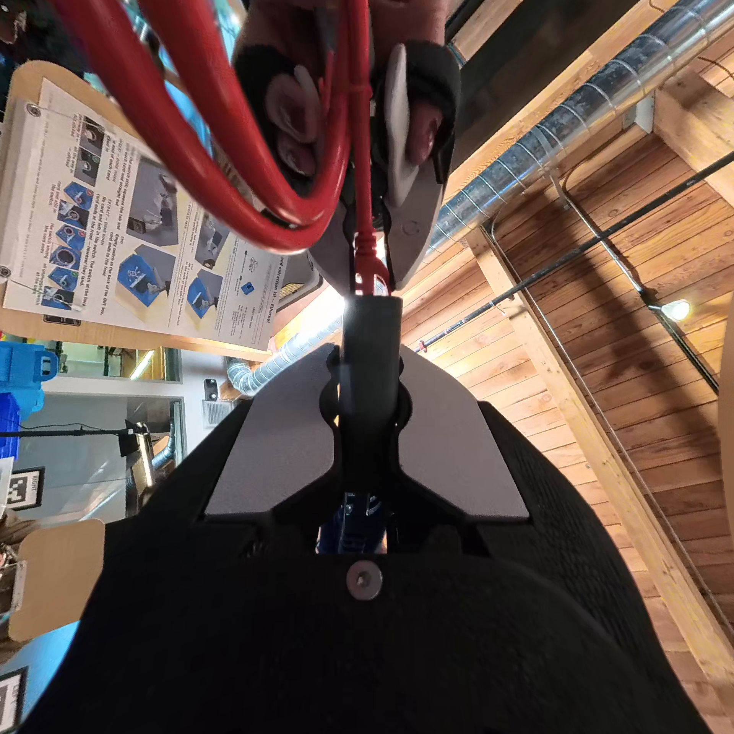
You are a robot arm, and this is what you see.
What is the Euclidean distance between the spot at pixel (733,51) and the switch at (371,341)? ~294.3 centimetres
Please verify whether the lens is less than 4 centimetres from the spot at pixel (249,444). Reply YES or NO. NO
How much distance separates the camera from the switch at (371,341)? ~9.0 centimetres
Now find how far the spot at pixel (214,514) is from the spot at pixel (249,444). ~1.9 centimetres
